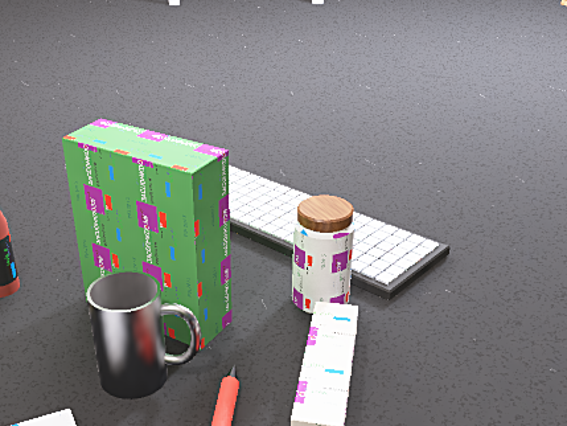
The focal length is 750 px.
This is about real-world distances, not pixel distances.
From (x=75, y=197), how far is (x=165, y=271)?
0.414ft

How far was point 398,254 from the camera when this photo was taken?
0.91 metres

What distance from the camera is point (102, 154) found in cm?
72.1

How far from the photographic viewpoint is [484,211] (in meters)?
1.04

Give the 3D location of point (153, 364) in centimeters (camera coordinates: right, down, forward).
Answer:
(-12.2, 14.3, 69.5)

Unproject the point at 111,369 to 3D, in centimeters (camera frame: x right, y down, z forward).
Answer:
(-16.1, 14.7, 68.6)

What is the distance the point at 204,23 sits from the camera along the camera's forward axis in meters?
1.88

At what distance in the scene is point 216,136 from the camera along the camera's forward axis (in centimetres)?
126.0

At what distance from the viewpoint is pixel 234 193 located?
3.422 ft

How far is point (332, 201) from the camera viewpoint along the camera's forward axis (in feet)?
2.64

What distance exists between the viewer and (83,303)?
836mm

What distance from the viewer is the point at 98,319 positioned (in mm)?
662

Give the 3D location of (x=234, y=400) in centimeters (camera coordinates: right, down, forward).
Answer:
(-4.5, 17.4, 68.8)
